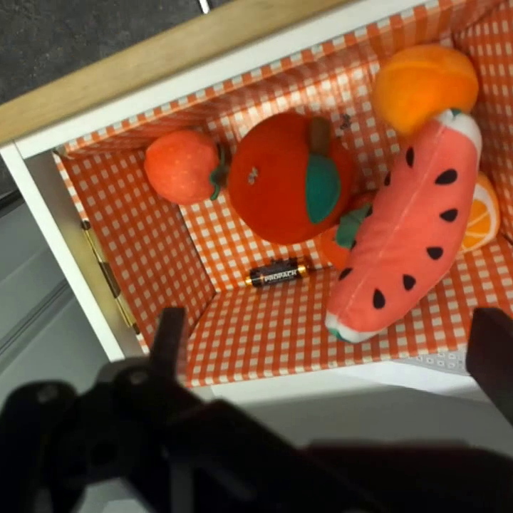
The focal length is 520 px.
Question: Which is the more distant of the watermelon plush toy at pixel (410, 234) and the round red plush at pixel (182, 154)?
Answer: Looks like the round red plush.

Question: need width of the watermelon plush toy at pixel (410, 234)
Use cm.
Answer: It's about 5.2 cm across.

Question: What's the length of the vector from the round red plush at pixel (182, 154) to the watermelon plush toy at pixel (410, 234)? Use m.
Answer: My estimate is 0.156 m.

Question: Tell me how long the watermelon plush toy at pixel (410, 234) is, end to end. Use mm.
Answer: My estimate is 136 mm.

